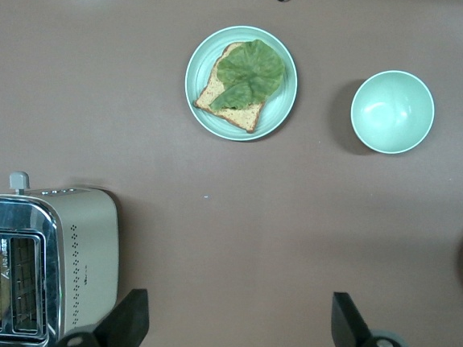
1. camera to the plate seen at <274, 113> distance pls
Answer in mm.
Estimated at 560 mm.
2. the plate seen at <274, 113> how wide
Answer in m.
The plate seen at <274, 113>: about 0.198 m.
